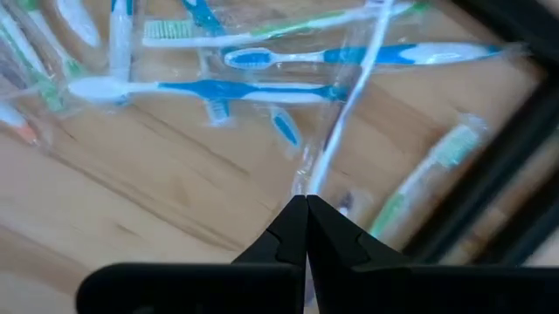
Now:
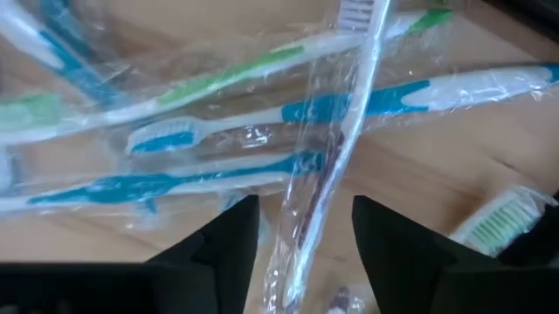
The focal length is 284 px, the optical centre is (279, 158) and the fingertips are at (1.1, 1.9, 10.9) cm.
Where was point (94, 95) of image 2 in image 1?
[210, 25]
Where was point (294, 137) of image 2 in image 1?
[329, 73]
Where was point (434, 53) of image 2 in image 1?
[420, 28]
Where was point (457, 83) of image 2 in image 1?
[433, 47]
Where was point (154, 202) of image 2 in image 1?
[228, 104]
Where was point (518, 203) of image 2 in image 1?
[467, 132]
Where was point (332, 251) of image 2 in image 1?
[341, 168]
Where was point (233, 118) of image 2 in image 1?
[292, 54]
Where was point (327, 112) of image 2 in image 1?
[352, 58]
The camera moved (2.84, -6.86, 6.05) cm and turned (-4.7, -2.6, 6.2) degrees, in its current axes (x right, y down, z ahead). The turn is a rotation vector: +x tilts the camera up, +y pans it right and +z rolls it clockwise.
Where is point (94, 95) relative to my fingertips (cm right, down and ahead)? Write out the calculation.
Match in image 1: (210, 25)
Lens distortion: small
Without the rotation = (210, 25) rotated by (4.7, 2.6, -6.2) degrees = (205, 5)
Shift in x = 205 − 94 = 111 px
Pixels from centre = 205 − 279 = -74 px
Depth = (focal length × move right − pixels from centre × move ahead) / shift = (284 × 2.84 − (-74) × 6.05) / 111 = (806.56 − (-447.7)) / 111 = 1254.26 / 111 = 11.3 cm
Right of the camera = (x − centre x) × depth / focal length = (94 − 279) × 11.3 / 284 = -7.4 cm
Down from the camera = (y − centre y) × depth / focal length = (95 − 158) × 11.3 / 284 = -2.5 cm
Offset = (right, down, depth) − fingertips = (-7.4, -2.5, 11.3) − (1.1, 1.9, 10.9) = (-8.5, -4.4, 0.4) cm
If I closed now, would that point be between the fingertips? no
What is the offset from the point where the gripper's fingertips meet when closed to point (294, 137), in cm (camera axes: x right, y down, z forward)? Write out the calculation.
Match in image 1: (329, 73)
Lens distortion: small
Without the rotation = (329, 73) rotated by (4.7, 2.6, -6.2) degrees = (333, 40)
Shift in y = 40 − 137 = -97 px
Pixels from centre = 40 − 158 = -118 px
Depth = (focal length × move down − pixels from centre × move ahead) / shift = (284 × (-6.86) − (-118) × 6.05) / (-97) = (-1948.24 − (-713.9)) / (-97) = -1234.34 / (-97) = 12.7 cm
Right of the camera = (x − centre x) × depth / focal length = (294 − 279) × 12.7 / 284 = 0.7 cm
Down from the camera = (y − centre y) × depth / focal length = (137 − 158) × 12.7 / 284 = -0.9 cm
Offset = (right, down, depth) − fingertips = (0.7, -0.9, 12.7) − (1.1, 1.9, 10.9) = (-0.4, -2.8, 1.8) cm
If I closed now, would that point be between the fingertips? no
